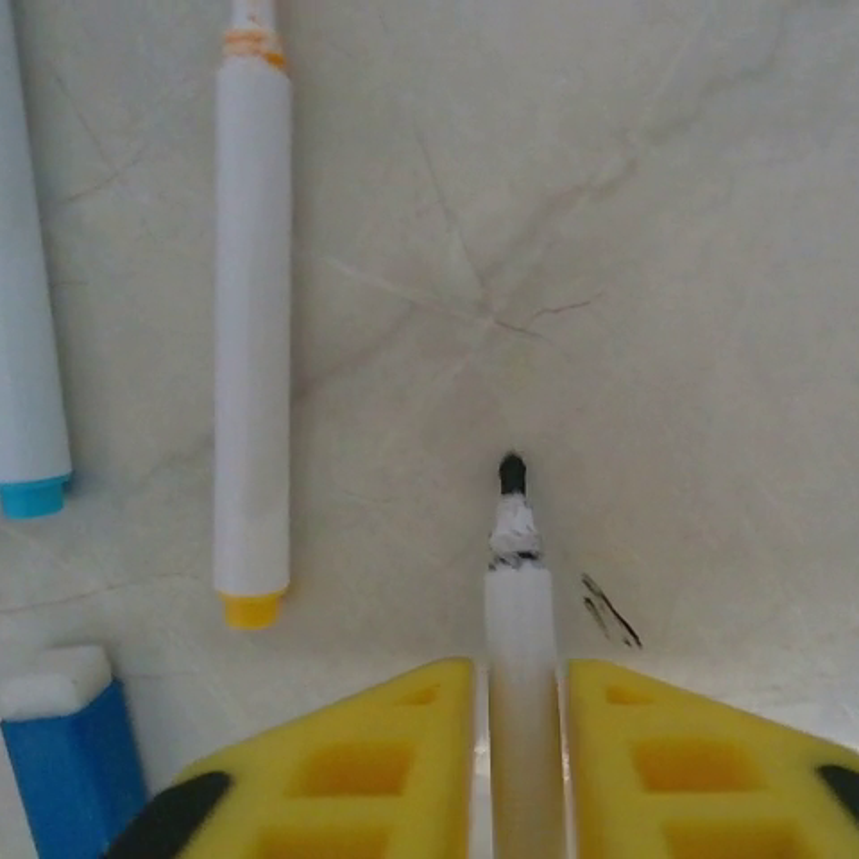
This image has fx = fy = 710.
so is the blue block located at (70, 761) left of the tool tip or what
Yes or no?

Yes.

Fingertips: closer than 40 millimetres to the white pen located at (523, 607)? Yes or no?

Yes.

